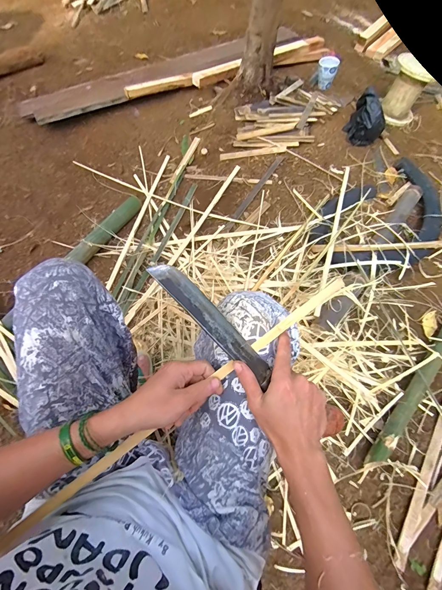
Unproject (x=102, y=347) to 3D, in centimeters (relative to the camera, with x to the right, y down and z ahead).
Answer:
(-18.0, 8.0, 44.3)

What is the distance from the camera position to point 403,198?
1.09 metres

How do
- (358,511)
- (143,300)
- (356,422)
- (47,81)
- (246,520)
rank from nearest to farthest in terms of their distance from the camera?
(246,520) < (358,511) < (356,422) < (143,300) < (47,81)

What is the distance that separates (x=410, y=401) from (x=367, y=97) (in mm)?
1099

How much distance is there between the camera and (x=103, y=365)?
1.458ft

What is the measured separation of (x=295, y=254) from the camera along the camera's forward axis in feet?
3.21

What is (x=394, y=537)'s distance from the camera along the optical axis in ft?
2.14

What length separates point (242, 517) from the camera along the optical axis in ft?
1.28

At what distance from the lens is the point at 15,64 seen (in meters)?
1.46

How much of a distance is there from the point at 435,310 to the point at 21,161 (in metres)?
1.63

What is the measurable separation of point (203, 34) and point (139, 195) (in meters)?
1.42

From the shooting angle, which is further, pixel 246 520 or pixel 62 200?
pixel 62 200

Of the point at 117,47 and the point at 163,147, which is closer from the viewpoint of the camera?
the point at 163,147

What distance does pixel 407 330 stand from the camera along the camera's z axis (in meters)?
0.87

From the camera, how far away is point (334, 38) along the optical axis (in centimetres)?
176.7

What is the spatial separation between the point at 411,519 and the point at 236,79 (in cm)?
150.0

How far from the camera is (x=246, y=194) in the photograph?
41.75 inches

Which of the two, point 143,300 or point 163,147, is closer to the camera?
point 143,300

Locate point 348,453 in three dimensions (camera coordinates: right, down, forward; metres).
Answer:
(0.315, 0.391, 0.720)

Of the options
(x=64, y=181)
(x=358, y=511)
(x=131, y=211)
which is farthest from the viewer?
(x=64, y=181)

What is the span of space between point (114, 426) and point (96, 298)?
188 millimetres

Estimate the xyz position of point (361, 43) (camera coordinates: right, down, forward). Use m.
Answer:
(0.804, -1.436, 1.665)

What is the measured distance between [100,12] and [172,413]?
8.048ft
